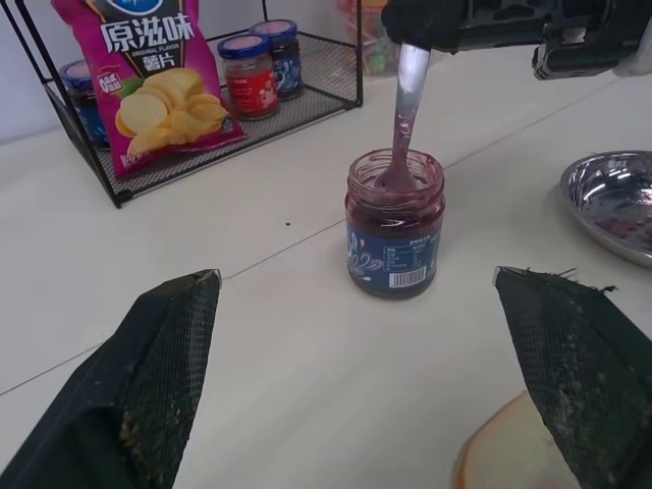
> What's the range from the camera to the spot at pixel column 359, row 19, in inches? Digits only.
16.3
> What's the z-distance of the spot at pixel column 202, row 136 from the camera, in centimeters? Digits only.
40.1
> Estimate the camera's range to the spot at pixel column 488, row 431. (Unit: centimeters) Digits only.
17.3
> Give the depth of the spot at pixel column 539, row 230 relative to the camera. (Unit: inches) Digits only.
11.4
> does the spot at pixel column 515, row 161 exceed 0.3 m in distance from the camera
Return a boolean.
true
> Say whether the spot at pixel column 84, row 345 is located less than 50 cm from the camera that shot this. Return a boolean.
true
